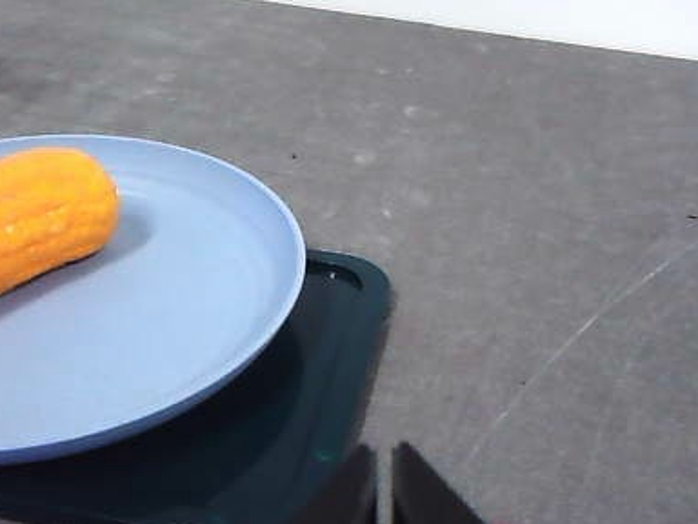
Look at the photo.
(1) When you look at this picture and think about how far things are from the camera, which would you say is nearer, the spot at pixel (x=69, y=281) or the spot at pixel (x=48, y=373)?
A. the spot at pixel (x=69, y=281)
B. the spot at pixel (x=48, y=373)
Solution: B
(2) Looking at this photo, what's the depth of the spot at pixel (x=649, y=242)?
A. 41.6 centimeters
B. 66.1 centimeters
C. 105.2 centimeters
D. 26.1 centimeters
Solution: A
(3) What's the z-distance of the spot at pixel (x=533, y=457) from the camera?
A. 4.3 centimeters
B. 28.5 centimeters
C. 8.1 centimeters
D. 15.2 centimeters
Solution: B
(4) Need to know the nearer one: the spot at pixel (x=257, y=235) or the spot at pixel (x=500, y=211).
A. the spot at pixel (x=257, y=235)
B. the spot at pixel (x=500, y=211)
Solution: A
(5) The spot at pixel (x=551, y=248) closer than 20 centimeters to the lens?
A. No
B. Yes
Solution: A
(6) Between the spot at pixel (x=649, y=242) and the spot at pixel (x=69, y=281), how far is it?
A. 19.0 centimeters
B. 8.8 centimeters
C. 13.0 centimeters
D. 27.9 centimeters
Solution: D
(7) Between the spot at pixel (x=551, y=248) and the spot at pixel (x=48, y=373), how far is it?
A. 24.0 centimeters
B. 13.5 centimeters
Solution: A
